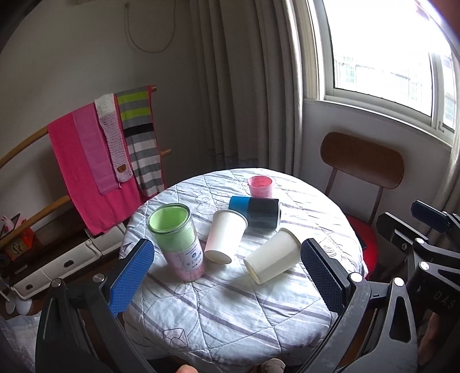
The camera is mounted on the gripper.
Is it correct to say that the jar near [182, 236] sits nearer to the camera than the pink cup near [261, 185]? -> yes
To shift the view from the pink cup near [261, 185] toward the jar near [182, 236], should the camera pan right or left? -> left
If the pink cup near [261, 185] and the jar near [182, 236] were accidentally swapped, on which side of the pink cup near [261, 185] would the jar near [182, 236] then be, left or right? -> right
